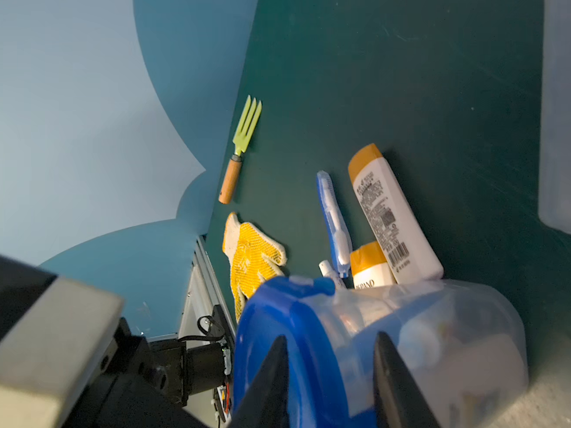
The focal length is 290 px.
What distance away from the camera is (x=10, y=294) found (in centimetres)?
9.2

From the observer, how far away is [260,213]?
1.577 ft

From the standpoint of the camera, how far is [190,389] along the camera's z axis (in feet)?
1.64

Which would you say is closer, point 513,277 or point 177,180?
point 513,277

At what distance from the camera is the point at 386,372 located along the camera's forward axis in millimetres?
77

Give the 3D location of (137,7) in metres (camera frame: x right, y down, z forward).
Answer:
(-0.256, -0.338, 0.525)

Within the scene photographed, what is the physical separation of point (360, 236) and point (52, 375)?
0.24m

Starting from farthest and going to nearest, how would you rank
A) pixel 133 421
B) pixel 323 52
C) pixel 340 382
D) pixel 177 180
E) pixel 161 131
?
1. pixel 177 180
2. pixel 161 131
3. pixel 323 52
4. pixel 133 421
5. pixel 340 382

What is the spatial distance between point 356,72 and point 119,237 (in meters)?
0.62

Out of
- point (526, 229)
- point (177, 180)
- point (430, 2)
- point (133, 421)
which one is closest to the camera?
point (133, 421)

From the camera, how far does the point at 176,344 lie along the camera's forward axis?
0.50 metres

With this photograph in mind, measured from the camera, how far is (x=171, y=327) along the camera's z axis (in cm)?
87.2

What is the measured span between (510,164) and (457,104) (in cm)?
5.9

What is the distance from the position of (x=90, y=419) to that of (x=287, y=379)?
0.09 metres

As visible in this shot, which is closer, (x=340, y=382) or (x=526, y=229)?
(x=340, y=382)

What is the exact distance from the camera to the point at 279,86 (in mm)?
452

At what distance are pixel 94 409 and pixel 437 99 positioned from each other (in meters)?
0.26

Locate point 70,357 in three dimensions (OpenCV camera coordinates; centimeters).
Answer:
(-5.3, 3.3, 8.6)

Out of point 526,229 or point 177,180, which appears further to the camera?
point 177,180

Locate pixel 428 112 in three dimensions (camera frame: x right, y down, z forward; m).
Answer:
(0.116, -0.077, 0.219)

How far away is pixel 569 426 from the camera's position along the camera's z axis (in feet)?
0.47

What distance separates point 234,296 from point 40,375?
17.92 inches

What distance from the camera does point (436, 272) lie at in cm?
18.7
